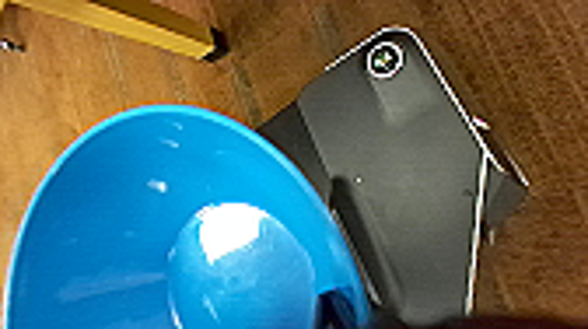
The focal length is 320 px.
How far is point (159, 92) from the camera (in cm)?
125.5
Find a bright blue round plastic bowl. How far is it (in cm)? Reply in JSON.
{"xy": [180, 236], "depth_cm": 19.0}
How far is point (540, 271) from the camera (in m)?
0.620
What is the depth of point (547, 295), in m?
0.617
